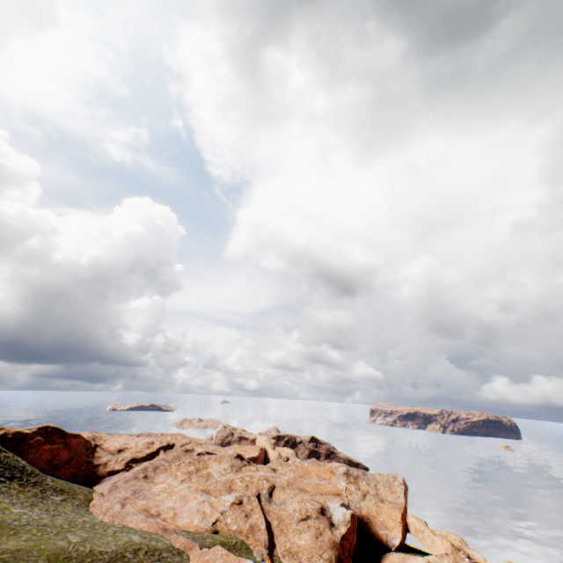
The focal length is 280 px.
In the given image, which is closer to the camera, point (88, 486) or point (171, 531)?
point (171, 531)

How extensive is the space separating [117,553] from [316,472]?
38854 millimetres

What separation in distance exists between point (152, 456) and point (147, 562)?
50.1 m

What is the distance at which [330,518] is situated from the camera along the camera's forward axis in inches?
1391

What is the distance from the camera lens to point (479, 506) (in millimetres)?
72125

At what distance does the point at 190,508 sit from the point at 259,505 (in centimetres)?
885

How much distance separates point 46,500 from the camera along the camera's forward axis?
31.0m

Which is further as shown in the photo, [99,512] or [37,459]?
[37,459]

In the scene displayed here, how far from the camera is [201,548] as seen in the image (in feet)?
86.8

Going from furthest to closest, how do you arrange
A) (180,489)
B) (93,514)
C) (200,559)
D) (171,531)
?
1. (180,489)
2. (93,514)
3. (171,531)
4. (200,559)

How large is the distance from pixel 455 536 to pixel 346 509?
28.8 m

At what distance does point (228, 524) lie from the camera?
3334cm

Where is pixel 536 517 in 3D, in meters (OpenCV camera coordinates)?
(61.01, 56.58, 67.44)

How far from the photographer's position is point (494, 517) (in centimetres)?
6594

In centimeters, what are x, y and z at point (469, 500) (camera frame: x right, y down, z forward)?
(5016, 5862, 7519)

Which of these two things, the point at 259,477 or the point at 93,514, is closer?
the point at 93,514

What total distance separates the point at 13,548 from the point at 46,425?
1473 inches

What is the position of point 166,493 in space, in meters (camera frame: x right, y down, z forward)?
(-15.78, 29.20, 38.69)

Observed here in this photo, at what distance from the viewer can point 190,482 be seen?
47188 mm

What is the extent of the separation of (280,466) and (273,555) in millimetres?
33000

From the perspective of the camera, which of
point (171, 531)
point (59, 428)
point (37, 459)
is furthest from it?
point (59, 428)

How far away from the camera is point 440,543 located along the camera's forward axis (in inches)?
1797

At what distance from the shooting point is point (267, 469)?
55906 millimetres
